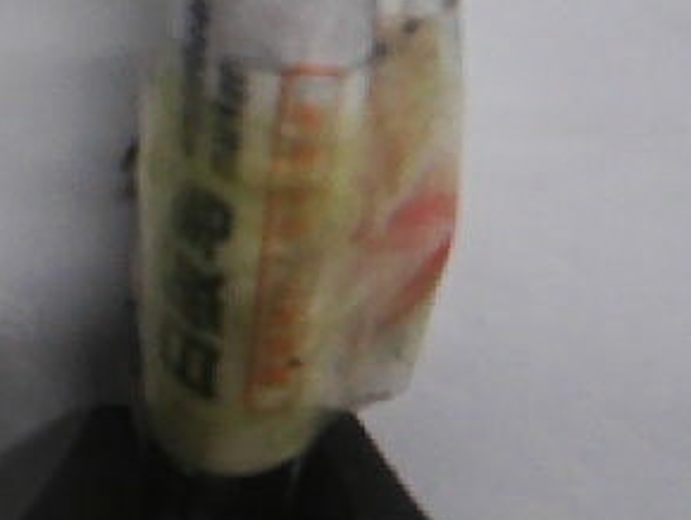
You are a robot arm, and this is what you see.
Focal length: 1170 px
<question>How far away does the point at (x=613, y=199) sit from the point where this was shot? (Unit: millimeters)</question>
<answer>The point at (x=613, y=199) sits about 120mm away.</answer>
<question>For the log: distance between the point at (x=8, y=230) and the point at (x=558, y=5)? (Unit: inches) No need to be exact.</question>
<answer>That's roughly 2in.</answer>
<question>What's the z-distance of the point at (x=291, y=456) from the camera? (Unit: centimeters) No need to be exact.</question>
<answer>Looks like 10cm.</answer>
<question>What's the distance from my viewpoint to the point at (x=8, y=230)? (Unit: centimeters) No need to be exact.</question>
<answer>It's roughly 12cm from the lens.</answer>
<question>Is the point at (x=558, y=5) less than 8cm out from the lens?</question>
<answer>No.</answer>
